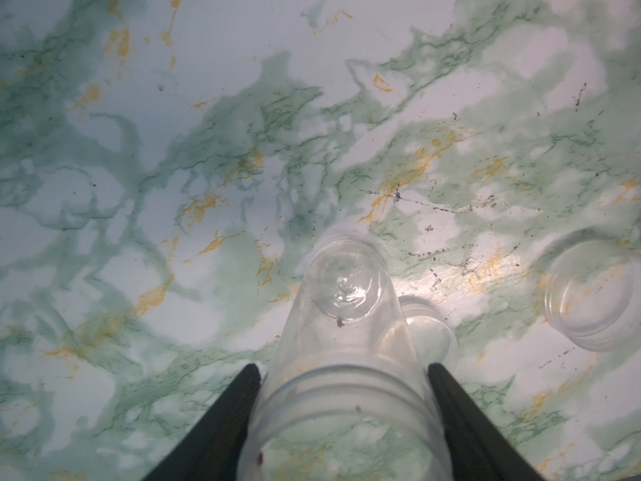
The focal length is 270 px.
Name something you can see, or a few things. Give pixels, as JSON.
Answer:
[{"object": "jar", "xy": [348, 333]}]

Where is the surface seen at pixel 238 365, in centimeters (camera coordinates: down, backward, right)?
(8.2, -19.8, -5.6)

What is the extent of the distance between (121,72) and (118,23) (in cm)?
2.3

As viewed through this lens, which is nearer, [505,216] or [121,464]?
[505,216]

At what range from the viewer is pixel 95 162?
16.7cm

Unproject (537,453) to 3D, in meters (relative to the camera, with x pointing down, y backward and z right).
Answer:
(0.157, -0.208, 0.170)

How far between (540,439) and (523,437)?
14 millimetres

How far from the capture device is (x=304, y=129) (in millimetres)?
157

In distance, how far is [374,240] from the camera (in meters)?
0.172

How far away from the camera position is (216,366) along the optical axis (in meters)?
0.199

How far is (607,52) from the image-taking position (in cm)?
13.9

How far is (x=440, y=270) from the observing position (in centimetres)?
17.5

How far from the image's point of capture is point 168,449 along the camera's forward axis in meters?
0.218

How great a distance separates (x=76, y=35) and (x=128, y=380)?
0.204 meters

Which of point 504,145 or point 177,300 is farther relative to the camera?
point 177,300

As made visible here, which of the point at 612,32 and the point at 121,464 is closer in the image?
the point at 612,32

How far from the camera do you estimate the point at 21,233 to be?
181 mm

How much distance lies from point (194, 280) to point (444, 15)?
211 millimetres
